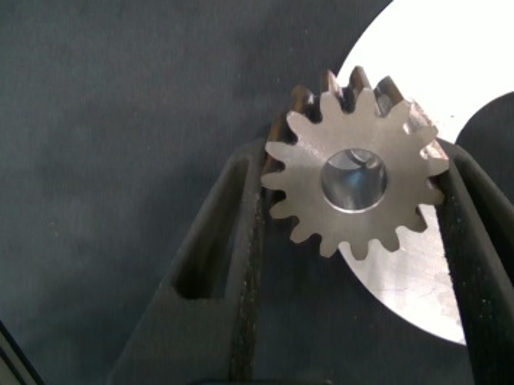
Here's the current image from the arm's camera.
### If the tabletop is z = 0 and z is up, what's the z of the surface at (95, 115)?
0.0 cm.

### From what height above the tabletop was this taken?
16.1 cm.

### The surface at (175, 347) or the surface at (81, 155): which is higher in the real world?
The surface at (175, 347).

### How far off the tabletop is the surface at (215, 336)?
10.1 cm.

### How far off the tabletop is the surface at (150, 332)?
10.2 cm.

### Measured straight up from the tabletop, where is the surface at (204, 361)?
10.5 cm.

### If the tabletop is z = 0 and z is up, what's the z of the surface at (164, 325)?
10.1 cm.

